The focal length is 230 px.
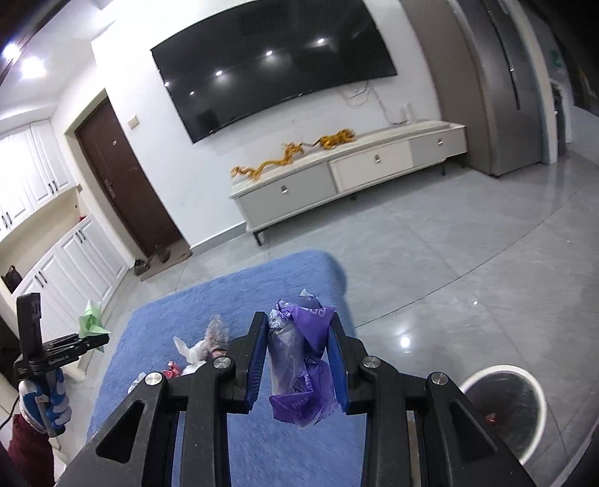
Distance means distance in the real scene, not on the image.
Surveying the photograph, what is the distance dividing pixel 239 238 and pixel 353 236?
0.94 m

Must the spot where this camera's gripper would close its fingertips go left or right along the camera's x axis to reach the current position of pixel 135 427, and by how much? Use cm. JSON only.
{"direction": "left", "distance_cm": 5.8}

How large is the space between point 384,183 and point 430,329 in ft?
4.30

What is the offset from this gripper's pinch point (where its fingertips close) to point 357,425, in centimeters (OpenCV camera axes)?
(6.5, 14.0, 6.5)

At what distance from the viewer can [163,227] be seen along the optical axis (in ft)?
7.38

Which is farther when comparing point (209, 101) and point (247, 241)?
point (247, 241)

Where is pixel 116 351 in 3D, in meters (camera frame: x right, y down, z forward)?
(-0.485, 0.246, 0.443)

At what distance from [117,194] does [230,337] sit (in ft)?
8.57

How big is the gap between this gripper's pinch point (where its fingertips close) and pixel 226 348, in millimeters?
246

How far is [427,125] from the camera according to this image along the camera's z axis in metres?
1.28

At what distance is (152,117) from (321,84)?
1.21 metres

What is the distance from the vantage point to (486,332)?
21.90 inches

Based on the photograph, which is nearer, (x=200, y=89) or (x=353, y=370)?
(x=353, y=370)

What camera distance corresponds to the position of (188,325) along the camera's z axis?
0.42 meters

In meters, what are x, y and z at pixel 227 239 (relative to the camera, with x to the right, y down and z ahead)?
(-0.563, -0.174, 1.821)

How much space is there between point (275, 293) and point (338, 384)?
32.6 cm

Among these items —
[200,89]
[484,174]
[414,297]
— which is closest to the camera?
[414,297]

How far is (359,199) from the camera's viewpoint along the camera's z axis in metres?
1.58

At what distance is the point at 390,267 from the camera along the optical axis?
3.205 ft

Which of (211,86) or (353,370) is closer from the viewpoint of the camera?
(353,370)

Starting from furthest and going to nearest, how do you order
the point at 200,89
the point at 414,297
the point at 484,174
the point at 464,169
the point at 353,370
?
the point at 464,169, the point at 484,174, the point at 200,89, the point at 414,297, the point at 353,370

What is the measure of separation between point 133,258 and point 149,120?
1.61 metres

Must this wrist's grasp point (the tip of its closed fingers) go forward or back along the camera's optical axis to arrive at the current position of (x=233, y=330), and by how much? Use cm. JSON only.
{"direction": "forward", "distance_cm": 24.0}

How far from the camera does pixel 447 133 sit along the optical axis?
1.23m

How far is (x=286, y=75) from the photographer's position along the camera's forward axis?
3.728 feet

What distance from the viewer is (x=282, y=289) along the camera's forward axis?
1.322ft

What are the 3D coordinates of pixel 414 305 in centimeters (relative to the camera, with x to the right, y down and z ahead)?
(44.9, 16.9, 78.1)
